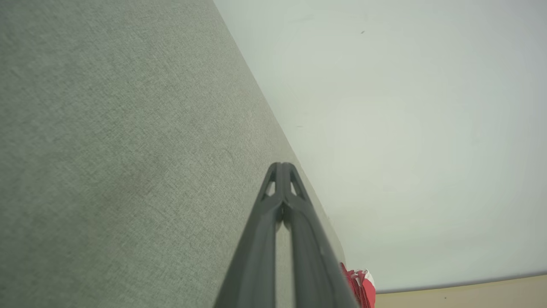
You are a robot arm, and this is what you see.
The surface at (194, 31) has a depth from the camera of 10.1in.
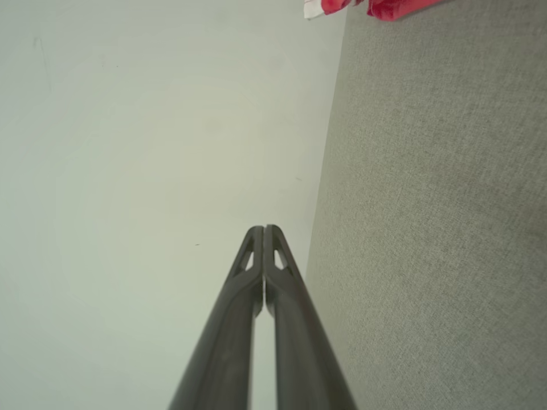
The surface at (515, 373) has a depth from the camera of 5.2in.
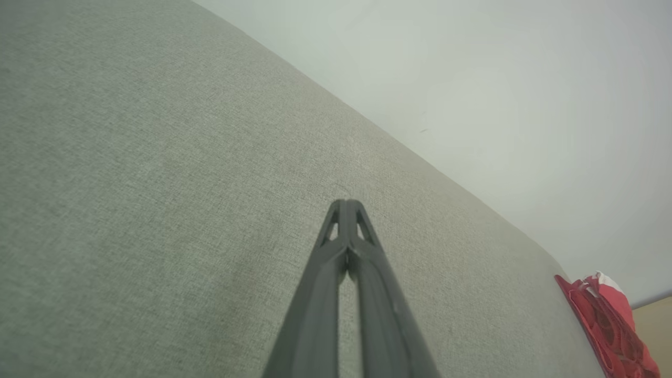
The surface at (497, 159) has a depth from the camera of 26.6in.
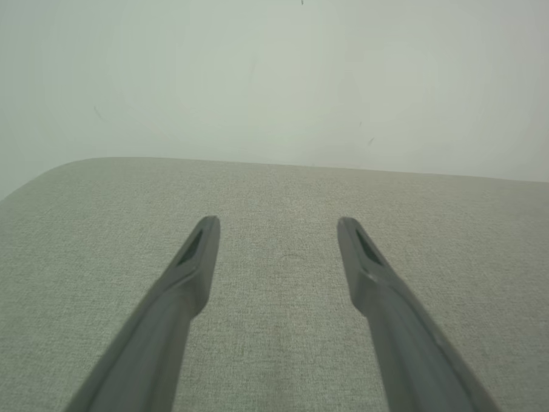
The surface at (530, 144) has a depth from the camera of 26.8in.
